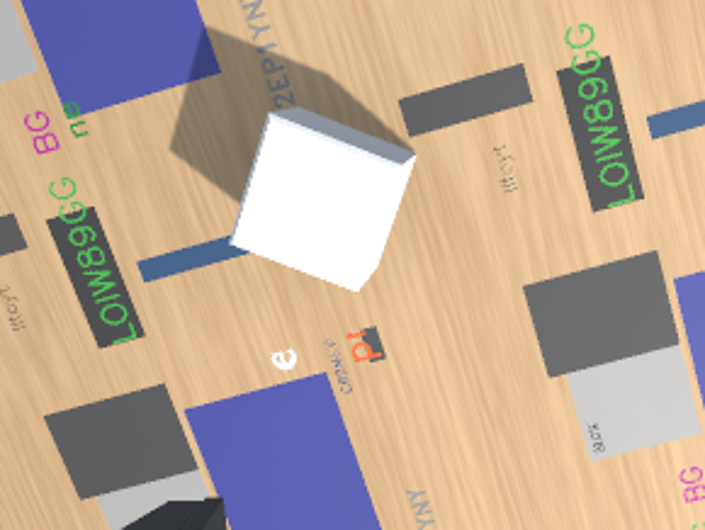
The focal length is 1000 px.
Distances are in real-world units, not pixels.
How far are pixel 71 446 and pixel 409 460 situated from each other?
0.379 ft

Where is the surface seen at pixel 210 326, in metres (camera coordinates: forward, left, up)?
(0.338, 0.046, -0.021)

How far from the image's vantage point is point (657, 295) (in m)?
0.308

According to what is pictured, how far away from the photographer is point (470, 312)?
32.1cm

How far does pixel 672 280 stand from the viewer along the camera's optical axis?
0.307 m

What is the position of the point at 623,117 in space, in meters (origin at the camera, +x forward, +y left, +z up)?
(0.300, -0.082, 0.045)

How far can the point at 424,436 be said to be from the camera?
33.2 centimetres

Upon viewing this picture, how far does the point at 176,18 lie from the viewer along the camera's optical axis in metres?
0.320

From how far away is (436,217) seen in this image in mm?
317

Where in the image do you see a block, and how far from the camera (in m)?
(322,198), 0.283 m

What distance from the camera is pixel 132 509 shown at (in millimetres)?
356

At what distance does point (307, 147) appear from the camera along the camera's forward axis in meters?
0.281
